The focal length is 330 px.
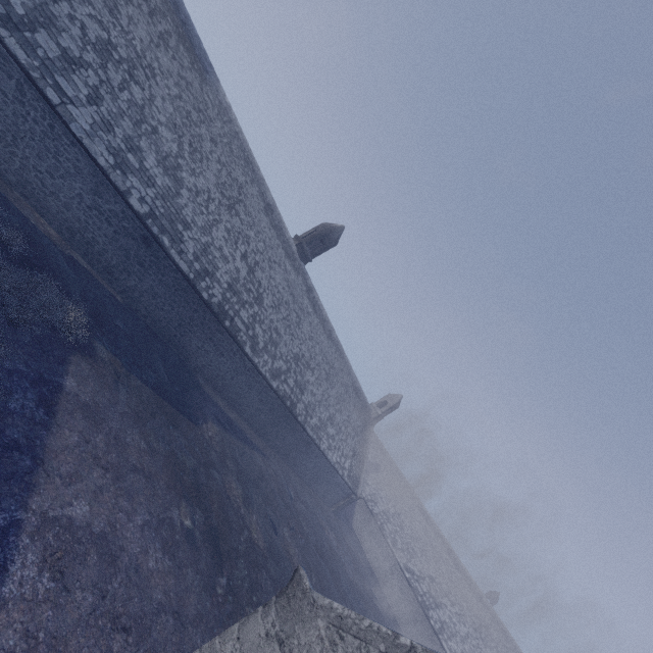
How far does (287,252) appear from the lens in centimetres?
2309

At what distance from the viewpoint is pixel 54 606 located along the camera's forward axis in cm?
536

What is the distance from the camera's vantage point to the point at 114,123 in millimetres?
12156

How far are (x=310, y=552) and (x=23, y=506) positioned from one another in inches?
687

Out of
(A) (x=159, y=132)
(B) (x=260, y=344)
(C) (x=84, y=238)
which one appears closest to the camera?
(C) (x=84, y=238)

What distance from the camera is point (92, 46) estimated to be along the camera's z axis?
11492mm

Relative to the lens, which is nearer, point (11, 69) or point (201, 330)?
point (11, 69)

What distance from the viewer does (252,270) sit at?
19.3m

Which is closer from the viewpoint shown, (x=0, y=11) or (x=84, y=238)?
(x=0, y=11)

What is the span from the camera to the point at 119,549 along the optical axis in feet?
23.4

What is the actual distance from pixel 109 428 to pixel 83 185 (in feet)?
29.4

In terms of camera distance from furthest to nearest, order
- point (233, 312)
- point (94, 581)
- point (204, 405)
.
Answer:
point (233, 312) → point (204, 405) → point (94, 581)

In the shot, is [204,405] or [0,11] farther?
[204,405]

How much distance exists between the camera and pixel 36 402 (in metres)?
7.25

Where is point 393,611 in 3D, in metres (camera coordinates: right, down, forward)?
(6.82, 29.10, 33.31)

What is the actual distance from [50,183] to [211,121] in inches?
328

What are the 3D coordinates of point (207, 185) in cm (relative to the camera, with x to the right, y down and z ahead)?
(-589, -700, 1617)

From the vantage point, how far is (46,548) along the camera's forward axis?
575 cm

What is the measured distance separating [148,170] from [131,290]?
508 centimetres

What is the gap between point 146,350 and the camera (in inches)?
546

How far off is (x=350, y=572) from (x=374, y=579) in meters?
11.5

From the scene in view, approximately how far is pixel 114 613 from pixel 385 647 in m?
5.09

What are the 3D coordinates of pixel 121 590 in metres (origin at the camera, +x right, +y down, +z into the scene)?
(-4.16, 5.37, 6.64)
